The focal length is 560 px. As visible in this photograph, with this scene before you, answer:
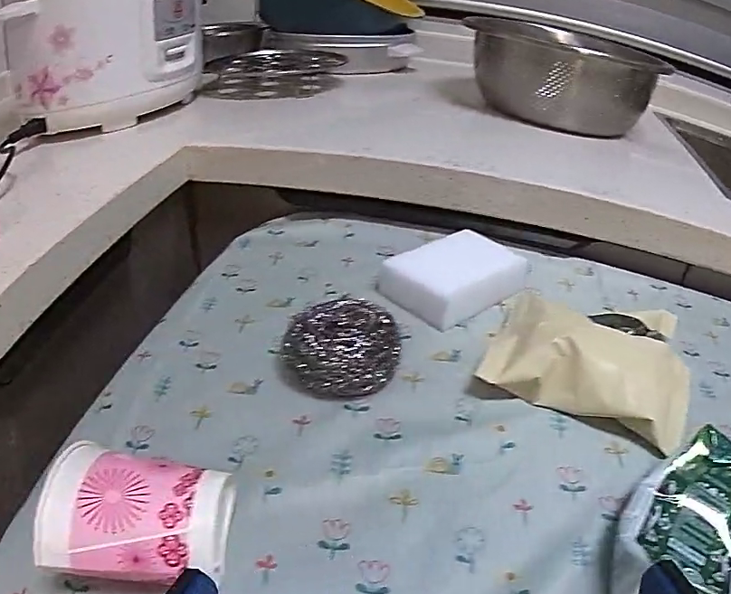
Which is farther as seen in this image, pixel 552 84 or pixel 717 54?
pixel 717 54

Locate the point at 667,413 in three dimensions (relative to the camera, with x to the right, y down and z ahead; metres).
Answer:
(0.188, 0.067, 0.306)

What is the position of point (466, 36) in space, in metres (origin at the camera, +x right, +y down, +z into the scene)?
(0.167, -0.481, 0.925)

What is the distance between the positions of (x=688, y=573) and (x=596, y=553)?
1.96 inches

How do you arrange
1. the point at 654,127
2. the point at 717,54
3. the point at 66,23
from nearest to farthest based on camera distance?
1. the point at 66,23
2. the point at 654,127
3. the point at 717,54

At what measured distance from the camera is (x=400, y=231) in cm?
52.2

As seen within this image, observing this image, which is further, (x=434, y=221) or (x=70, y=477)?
(x=434, y=221)

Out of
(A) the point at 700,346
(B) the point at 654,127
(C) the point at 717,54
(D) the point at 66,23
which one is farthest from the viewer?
(C) the point at 717,54

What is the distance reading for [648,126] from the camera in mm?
738

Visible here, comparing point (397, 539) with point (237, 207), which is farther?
point (237, 207)

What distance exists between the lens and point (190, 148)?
52.0 cm

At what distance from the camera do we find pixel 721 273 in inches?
18.18

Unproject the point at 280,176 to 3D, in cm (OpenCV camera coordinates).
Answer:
(-8.1, -11.6, 51.8)

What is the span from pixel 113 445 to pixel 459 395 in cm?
21.6

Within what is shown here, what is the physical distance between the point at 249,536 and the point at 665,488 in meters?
0.217

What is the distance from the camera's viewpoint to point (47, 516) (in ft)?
0.664

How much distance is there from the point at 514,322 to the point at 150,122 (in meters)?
0.471

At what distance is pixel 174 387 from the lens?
34.7 cm

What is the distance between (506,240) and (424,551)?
1.088 feet

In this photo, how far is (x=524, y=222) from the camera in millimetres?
493

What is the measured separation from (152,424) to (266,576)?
0.130 m

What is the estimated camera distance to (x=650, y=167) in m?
0.559

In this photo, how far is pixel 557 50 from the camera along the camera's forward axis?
1.842 ft
